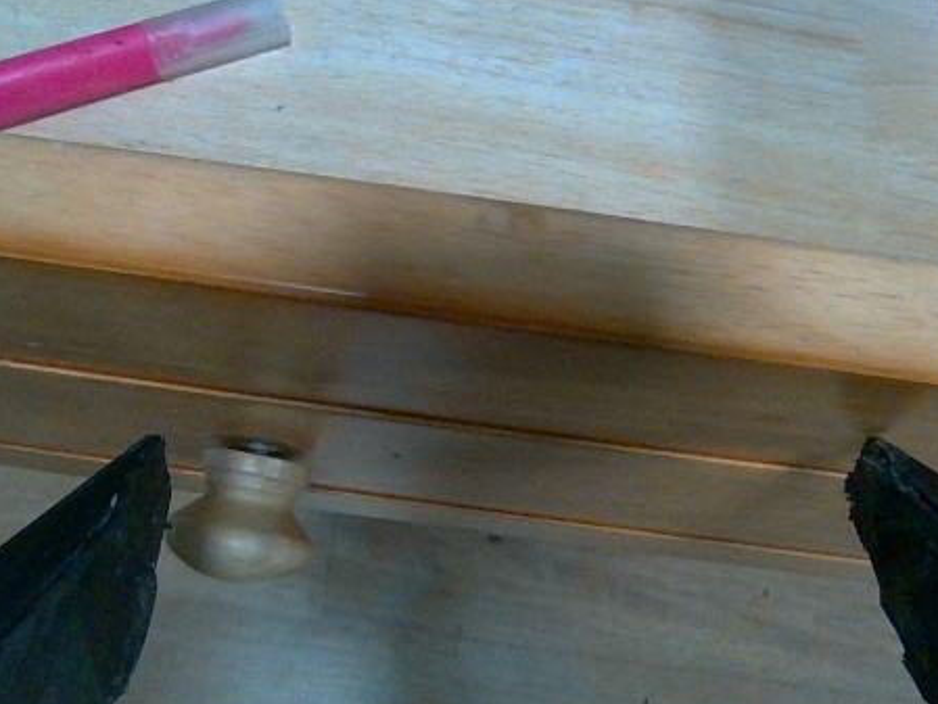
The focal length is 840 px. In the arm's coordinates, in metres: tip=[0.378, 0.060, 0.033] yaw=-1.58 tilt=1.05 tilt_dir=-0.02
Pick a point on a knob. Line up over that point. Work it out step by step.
Knob: at (243, 517)
Spot straight below the gripper: (495, 456)
Gap right in the image ≈ -0.033 m
Gap up in the image ≈ -0.003 m
Image right, in the arm's axes = (cos(yaw), sin(yaw)) = (cos(-1.58), sin(-1.58)) = (-0.009, -1.000)
Image up, in the arm's axes = (-sin(yaw), cos(yaw)) = (1.000, -0.009)
Move = gap right × image right + gap up × image up = -0.033 × (-0.009, -1.000) + (-0.003) × (1.000, -0.009) = (-0.003, 0.033) m
New position = tip + move = (0.378, 0.060) + (-0.003, 0.033) = (0.375, 0.093) m
Distance to move = √((-0.003)² + 0.033²) = 0.033 m
Lined up before the move (within 0.02 m)? 0.033 ≥ 0.02, so no
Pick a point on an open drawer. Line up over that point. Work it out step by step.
Open drawer: at (385, 255)
Spot straight below the gripper: (495, 456)
Gap right in the image ≈ -0.014 m
Gap up in the image ≈ 0.007 m
Image right, in the arm's axes = (cos(yaw), sin(yaw)) = (cos(-1.58), sin(-1.58)) = (-0.009, -1.000)
Image up, in the arm's axes = (-sin(yaw), cos(yaw)) = (1.000, -0.009)
Move = gap right × image right + gap up × image up = -0.014 × (-0.009, -1.000) + 0.007 × (1.000, -0.009) = (0.007, 0.014) m
New position = tip + move = (0.378, 0.060) + (0.007, 0.014) = (0.385, 0.074) m
Distance to move = √(0.007² + 0.014²) = 0.016 m
Lined up before the move (within 0.02 m)? 0.016 < 0.02, so yes
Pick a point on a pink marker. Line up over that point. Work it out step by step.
Pink marker: at (72, 74)
Spot straight below the gripper: (495, 456)
Gap right in the image ≈ -0.090 m
Gap up in the image ≈ 0.102 m
Image right, in the arm's axes = (cos(yaw), sin(yaw)) = (cos(-1.58), sin(-1.58)) = (-0.009, -1.000)
Image up, in the arm's axes = (-sin(yaw), cos(yaw)) = (1.000, -0.009)
Move = gap right × image right + gap up × image up = -0.090 × (-0.009, -1.000) + 0.102 × (1.000, -0.009) = (0.103, 0.089) m
New position = tip + move = (0.378, 0.060) + (0.103, 0.089) = (0.481, 0.149) m
Distance to move = √(0.103² + 0.089²) = 0.136 m
Lined up before the move (within 0.02 m)? 0.136 ≥ 0.02, so no
